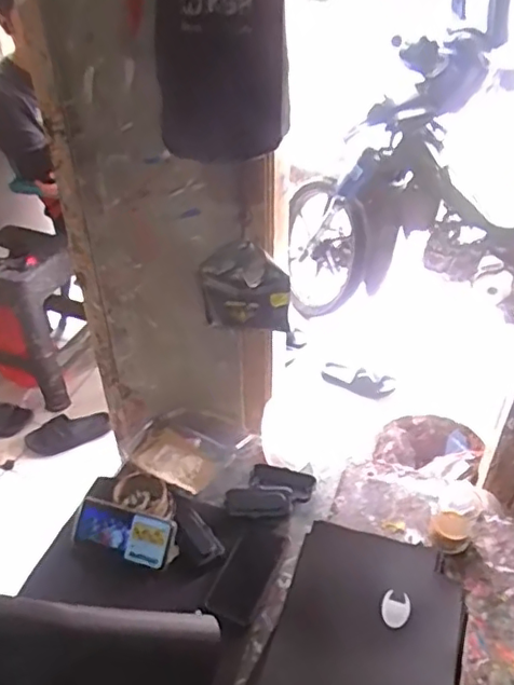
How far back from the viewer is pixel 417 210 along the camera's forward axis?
6.624 feet

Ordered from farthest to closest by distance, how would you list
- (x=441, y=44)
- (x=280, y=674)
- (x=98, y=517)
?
(x=441, y=44) → (x=98, y=517) → (x=280, y=674)

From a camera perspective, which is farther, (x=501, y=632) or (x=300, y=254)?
(x=300, y=254)

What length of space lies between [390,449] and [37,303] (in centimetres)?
111.0

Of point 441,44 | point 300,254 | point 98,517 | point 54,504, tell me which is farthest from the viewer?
point 300,254

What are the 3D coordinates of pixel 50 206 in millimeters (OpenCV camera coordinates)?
(-696, -457, 2116)

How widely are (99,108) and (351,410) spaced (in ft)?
5.378

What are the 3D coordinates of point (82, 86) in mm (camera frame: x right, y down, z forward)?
(-251, -368, 909)

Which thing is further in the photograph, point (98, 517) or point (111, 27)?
point (98, 517)

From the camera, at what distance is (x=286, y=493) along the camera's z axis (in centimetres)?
100.6

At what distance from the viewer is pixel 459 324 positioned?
2106 mm

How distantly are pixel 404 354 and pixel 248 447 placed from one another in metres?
1.292

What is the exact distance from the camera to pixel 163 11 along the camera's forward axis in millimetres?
718

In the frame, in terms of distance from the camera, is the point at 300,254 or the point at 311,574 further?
the point at 300,254

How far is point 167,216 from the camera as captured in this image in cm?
97.1

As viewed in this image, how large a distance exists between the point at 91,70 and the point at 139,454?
600 millimetres

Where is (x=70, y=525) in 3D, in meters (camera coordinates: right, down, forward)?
(-0.297, 0.293, 0.988)

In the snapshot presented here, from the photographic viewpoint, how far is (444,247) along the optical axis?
79.77 inches

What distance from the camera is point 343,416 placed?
2.345m

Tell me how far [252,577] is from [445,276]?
142.6cm

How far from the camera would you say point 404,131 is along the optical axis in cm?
185.2

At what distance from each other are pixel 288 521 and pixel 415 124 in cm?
132.7

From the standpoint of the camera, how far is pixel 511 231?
1.890 metres
